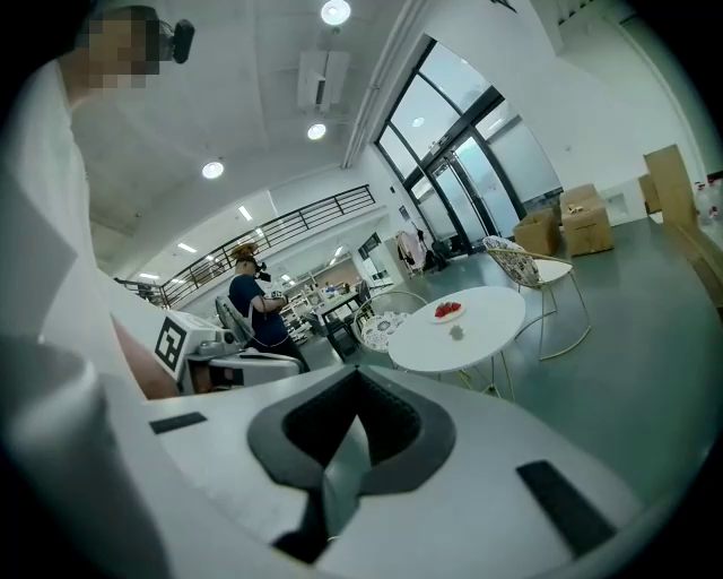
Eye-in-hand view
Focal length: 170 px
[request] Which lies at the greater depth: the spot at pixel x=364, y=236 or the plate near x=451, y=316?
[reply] spot at pixel x=364, y=236
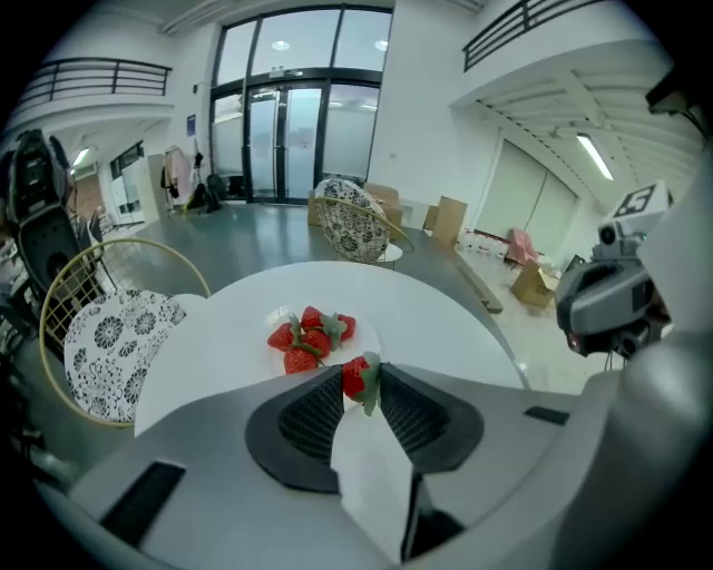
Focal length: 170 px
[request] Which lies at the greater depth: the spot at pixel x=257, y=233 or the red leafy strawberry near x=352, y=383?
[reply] spot at pixel x=257, y=233
